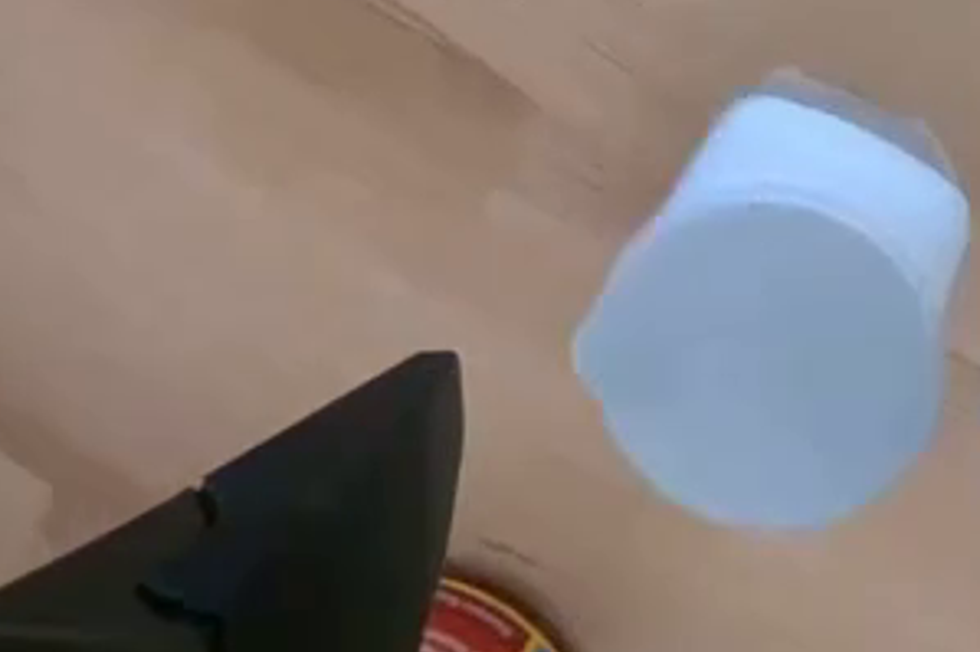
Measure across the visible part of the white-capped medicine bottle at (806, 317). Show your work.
Physical span ≈ 3.6 cm
Opposite edges: (645, 225), (941, 394)
Apparent span = √((941 - 645)² + (394 - 225)²) = 341 px
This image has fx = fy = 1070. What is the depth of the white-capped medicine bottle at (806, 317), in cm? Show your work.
Distance = focal length × physical span / apparent span = 1070 × 3.6 / 341 = 11.3 cm
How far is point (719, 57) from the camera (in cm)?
19.3
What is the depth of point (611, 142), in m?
0.200
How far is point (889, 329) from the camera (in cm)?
11.2
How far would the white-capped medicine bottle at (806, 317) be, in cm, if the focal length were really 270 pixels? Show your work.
Distance = focal length × physical span / apparent span = 270 × 3.6 / 341 = 2.9 cm
